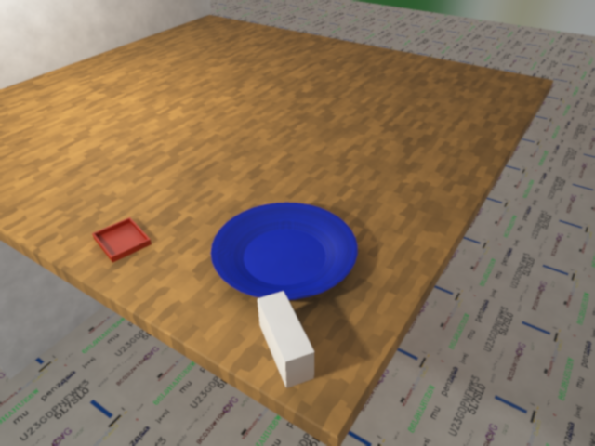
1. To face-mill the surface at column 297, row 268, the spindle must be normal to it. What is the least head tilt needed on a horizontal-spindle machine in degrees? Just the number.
90
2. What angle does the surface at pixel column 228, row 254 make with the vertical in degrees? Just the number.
63
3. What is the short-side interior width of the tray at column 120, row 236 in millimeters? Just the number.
57
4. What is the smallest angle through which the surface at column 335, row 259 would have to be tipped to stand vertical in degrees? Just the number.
66
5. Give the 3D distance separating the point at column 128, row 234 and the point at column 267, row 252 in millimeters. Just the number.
222
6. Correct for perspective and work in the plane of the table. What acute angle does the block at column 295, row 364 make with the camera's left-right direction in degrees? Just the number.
68
